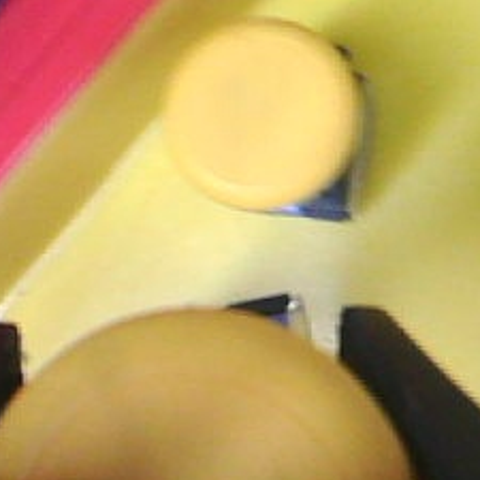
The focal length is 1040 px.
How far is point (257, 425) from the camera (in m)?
0.083
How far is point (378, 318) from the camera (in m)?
0.112
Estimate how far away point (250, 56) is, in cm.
19.9
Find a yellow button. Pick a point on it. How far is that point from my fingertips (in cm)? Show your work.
Where the fingertips would meet: pixel (192, 395), depth ≈ 11.7 cm
Yellow button: pixel (261, 103), depth ≈ 19.7 cm
Ahead = object depth - fingertip depth = 19.7 - 11.7 = 8.0 cm
Right of the fingertips ≈ 1.3 cm
Down from the fingertips ≈ -3.3 cm
Total distance = √(ahead² + right² + down²) = √(8.0² + 1.3² + (-3.3)²) = 8.8 cm
